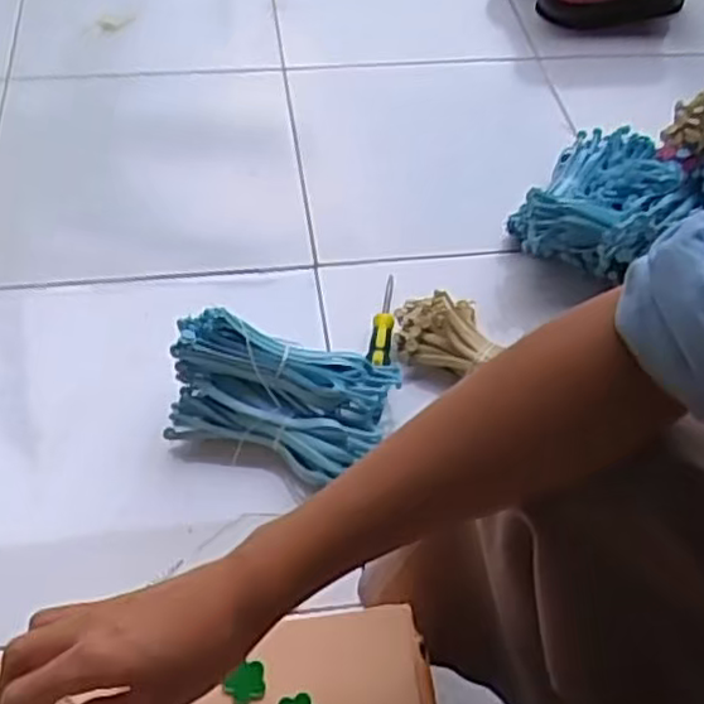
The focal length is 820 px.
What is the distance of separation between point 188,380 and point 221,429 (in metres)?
0.057

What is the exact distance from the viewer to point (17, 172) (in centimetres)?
141.2

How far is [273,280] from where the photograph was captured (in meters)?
0.982

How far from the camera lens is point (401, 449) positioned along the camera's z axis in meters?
0.383

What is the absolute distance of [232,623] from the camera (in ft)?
1.231

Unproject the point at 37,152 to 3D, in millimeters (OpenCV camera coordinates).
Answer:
(-545, -346, 1394)

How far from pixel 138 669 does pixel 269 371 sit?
42.1cm

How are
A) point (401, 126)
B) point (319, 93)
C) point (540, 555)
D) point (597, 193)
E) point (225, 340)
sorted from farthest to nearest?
point (401, 126)
point (319, 93)
point (597, 193)
point (225, 340)
point (540, 555)

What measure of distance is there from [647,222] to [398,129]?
610 mm

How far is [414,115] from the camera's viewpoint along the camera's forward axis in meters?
1.331

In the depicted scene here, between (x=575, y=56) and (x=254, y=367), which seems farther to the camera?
(x=575, y=56)

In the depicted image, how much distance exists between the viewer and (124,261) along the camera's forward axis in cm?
166.1

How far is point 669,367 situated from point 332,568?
171mm

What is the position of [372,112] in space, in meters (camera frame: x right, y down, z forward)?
(0.033, -0.380, 1.283)

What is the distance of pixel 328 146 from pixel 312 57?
21.4 centimetres

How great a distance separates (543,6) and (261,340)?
76.3 cm

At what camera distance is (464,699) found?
0.667 meters

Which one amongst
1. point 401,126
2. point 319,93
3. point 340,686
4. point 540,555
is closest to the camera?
point 540,555

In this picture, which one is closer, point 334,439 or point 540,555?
point 540,555

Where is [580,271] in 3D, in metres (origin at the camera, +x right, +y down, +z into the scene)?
(0.268, -0.094, 0.961)

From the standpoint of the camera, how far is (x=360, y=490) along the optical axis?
382 mm

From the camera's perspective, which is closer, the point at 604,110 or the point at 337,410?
the point at 337,410

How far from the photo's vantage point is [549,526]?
40.4cm
